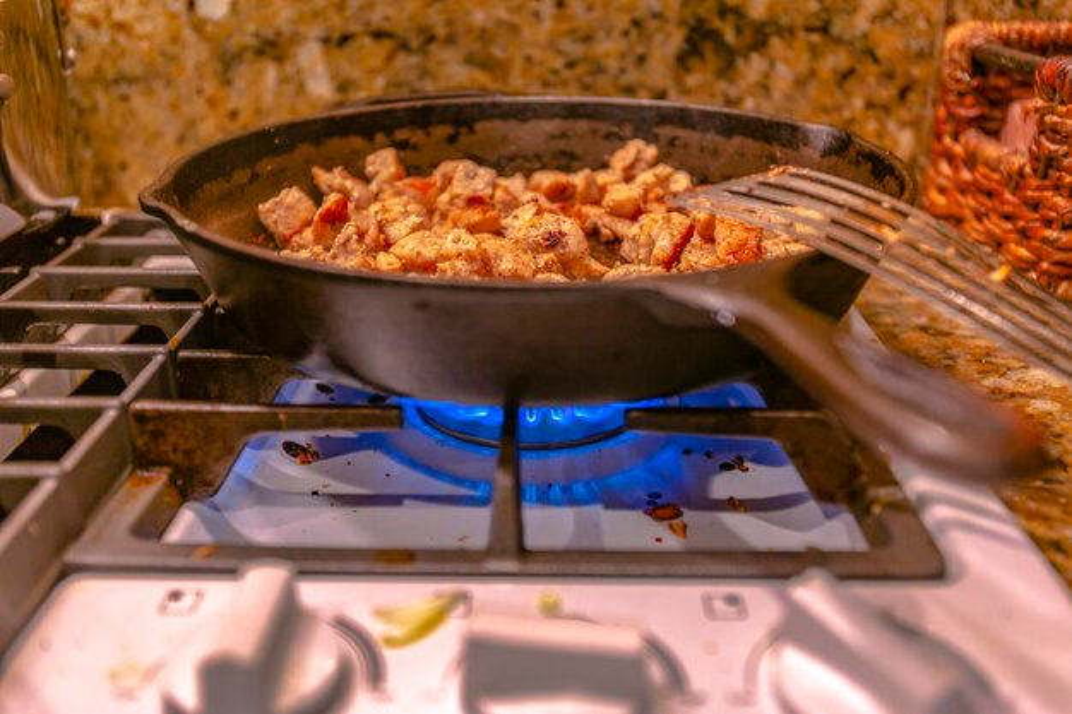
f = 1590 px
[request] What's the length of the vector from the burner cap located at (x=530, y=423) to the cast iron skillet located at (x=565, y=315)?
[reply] 0.100 metres
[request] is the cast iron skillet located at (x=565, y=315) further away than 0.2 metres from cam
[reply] yes
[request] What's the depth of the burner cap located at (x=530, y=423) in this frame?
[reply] 0.600 metres
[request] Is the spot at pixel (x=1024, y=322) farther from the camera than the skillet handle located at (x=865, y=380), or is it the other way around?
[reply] the spot at pixel (x=1024, y=322)
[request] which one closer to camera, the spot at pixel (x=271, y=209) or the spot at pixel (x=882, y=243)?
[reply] the spot at pixel (x=882, y=243)
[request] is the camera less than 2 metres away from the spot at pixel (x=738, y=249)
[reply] yes
